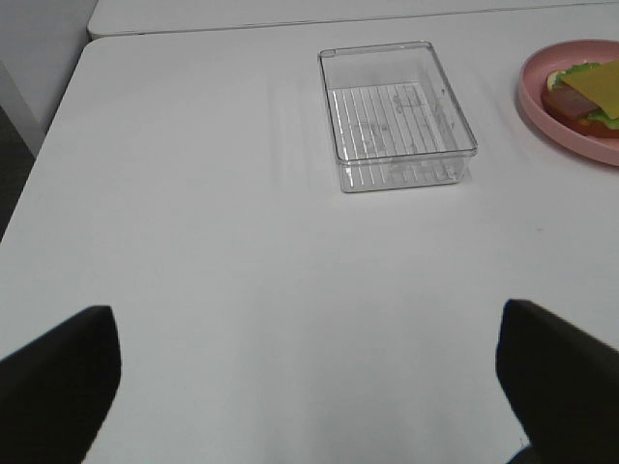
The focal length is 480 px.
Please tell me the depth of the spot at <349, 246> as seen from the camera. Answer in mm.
439 millimeters
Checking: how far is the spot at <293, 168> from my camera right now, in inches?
19.9 inches
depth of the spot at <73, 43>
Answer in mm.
654 millimeters
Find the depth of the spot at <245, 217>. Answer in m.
0.464 meters
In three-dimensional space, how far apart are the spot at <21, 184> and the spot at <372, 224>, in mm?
376 millimeters
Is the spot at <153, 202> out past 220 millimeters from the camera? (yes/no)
yes
